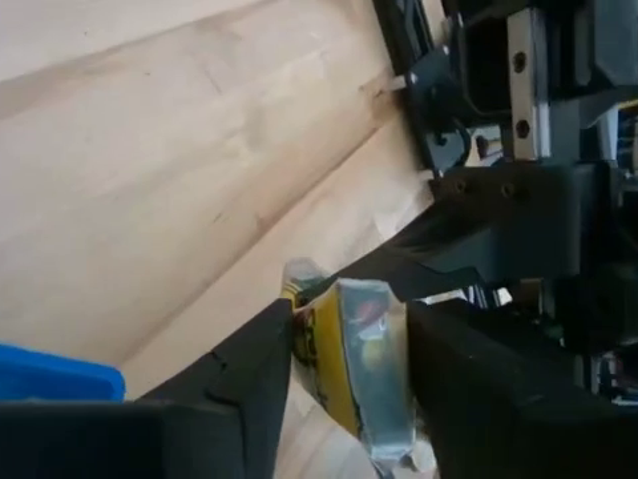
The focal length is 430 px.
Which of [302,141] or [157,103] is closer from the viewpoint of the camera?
[157,103]

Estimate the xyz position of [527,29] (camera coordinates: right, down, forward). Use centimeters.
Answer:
(6.4, -6.4, 13.2)

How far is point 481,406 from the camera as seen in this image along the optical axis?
0.222 ft

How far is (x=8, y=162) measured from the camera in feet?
0.599

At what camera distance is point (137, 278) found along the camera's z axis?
8.89 inches

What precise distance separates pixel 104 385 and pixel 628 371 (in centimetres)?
17.8

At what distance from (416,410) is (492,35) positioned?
132mm

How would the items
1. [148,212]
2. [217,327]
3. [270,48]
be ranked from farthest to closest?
1. [270,48]
2. [217,327]
3. [148,212]

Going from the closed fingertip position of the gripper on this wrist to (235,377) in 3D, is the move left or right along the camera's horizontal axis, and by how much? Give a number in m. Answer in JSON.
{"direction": "left", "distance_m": 0.022}

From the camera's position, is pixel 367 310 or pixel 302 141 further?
pixel 302 141

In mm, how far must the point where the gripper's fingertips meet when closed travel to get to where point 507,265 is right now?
49

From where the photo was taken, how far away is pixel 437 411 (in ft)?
0.278

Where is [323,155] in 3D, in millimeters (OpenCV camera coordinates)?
(4, -69, 355)

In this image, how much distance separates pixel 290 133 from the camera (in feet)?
1.066

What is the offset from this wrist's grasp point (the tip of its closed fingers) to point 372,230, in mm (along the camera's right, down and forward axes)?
(41, -27, 299)

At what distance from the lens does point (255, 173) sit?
29.5 cm

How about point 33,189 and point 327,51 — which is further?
point 327,51

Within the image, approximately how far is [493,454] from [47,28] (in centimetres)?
23.9

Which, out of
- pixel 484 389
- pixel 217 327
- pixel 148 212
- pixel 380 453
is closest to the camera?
pixel 484 389

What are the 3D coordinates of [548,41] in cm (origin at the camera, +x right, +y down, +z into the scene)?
(7.1, -6.1, 13.2)

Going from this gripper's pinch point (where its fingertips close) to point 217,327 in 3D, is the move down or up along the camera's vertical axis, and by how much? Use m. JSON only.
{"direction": "down", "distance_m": 0.035}

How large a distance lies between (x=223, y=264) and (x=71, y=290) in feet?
0.297

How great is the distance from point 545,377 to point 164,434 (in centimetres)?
5.8

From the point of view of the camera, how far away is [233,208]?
10.94 inches

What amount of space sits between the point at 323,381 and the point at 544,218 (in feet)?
0.257

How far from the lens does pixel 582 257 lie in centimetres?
13.0

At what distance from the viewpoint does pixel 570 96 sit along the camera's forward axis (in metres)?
0.135
